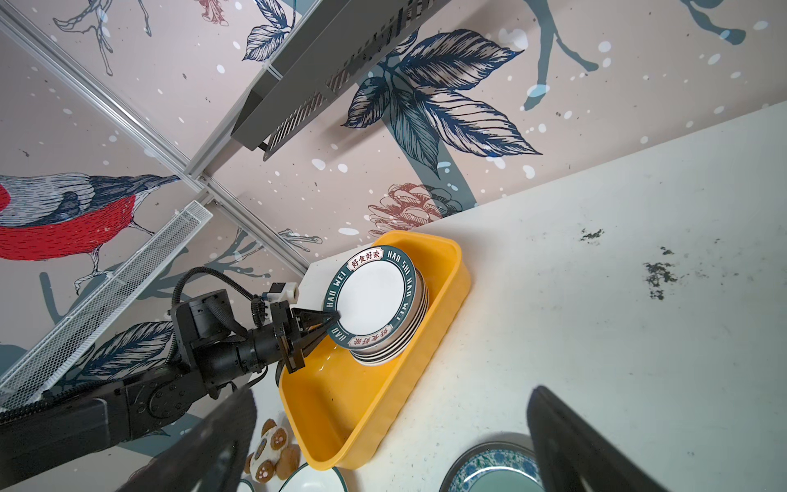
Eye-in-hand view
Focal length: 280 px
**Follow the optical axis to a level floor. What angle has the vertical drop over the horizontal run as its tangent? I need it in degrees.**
31

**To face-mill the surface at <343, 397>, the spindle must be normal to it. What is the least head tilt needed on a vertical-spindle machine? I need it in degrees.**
0

